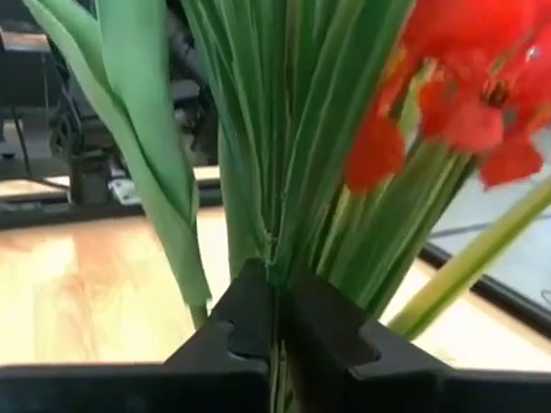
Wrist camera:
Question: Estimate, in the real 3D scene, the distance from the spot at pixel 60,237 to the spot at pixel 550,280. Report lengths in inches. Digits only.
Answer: 99.7

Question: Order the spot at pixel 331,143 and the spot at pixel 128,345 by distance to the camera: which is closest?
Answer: spot at pixel 331,143

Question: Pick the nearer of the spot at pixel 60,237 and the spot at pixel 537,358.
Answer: spot at pixel 537,358

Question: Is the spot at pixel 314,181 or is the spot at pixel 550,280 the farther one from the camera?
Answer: spot at pixel 550,280

